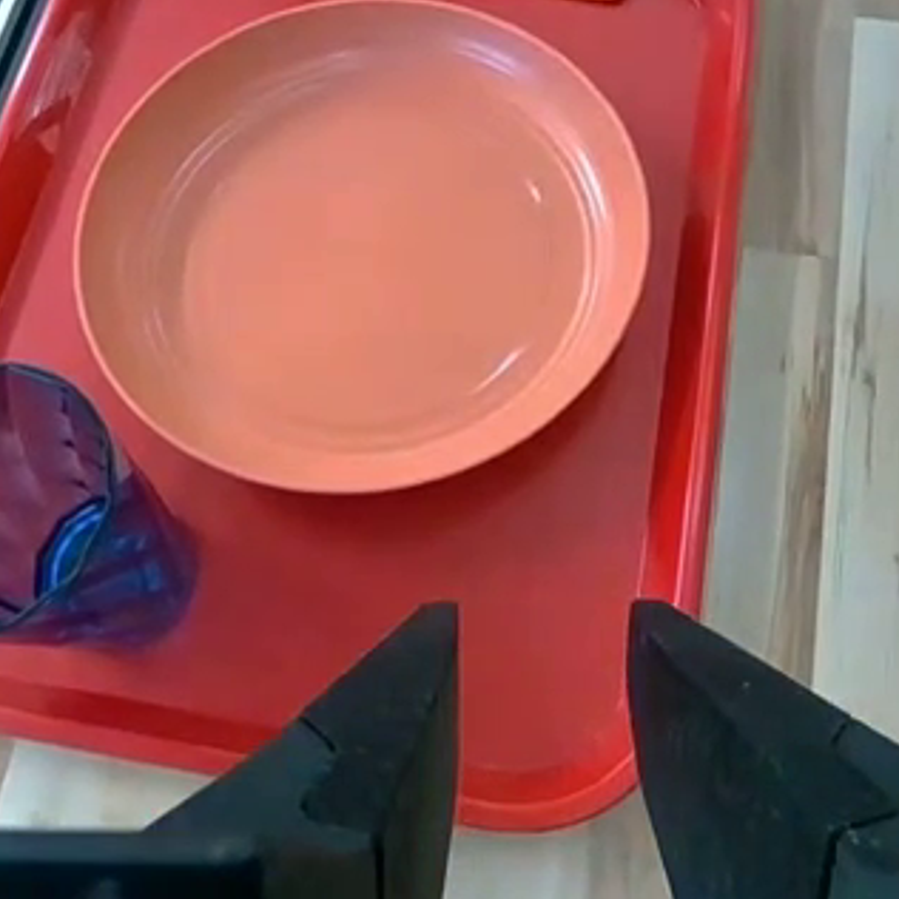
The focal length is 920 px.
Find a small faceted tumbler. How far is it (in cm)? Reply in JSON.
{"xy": [12, 539], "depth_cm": 36.8}
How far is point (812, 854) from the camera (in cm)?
6.3
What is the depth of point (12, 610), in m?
0.354
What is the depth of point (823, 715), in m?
0.076
